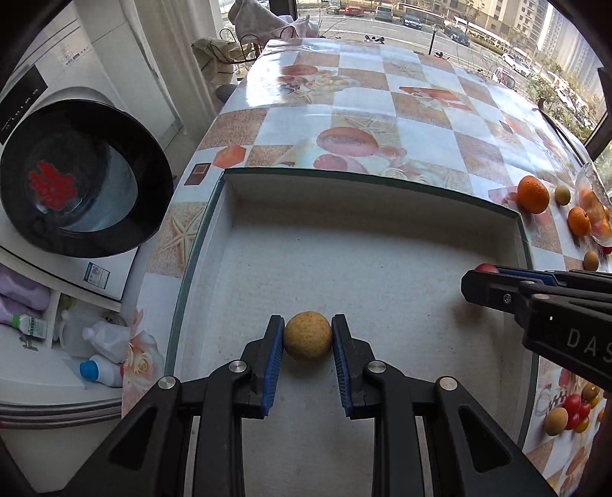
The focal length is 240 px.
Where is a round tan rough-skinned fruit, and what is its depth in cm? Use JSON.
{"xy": [306, 337], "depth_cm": 10.5}
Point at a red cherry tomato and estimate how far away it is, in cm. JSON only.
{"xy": [485, 266], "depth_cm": 11.3}
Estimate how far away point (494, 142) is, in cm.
18.7
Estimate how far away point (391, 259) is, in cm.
14.2
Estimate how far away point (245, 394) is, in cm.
6.9
